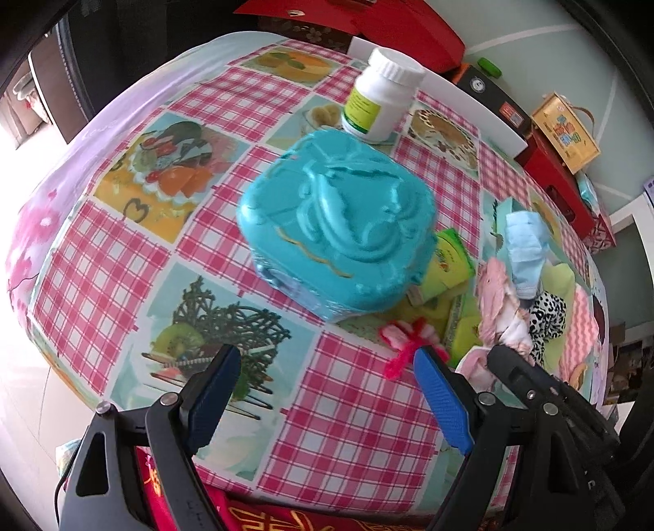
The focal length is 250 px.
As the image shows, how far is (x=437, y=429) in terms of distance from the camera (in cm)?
16.3

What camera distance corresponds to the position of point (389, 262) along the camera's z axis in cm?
9.7

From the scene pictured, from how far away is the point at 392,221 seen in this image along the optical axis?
10.0 centimetres

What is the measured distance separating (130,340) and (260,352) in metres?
0.096

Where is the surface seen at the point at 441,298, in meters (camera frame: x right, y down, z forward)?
(0.099, 0.015, 0.200)

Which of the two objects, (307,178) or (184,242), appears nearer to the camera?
(307,178)

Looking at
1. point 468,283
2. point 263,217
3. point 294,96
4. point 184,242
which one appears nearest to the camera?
point 263,217

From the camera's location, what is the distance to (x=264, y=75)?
0.776 feet

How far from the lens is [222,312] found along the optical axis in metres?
0.157

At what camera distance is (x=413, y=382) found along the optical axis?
6.78 inches

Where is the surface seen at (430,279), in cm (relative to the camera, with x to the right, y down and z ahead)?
(7.7, -0.1, 17.5)

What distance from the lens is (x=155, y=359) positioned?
0.133 metres

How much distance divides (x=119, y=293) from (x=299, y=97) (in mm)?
275

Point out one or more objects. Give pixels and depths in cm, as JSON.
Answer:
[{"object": "teal plastic box", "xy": [339, 233], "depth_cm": 9.3}, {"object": "white pill bottle", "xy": [382, 95], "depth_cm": 17.5}]

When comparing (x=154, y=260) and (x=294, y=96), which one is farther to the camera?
(x=294, y=96)

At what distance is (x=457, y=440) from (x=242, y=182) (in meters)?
0.215

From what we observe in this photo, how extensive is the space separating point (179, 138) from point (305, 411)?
25.5 centimetres

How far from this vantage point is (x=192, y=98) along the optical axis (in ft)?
0.644
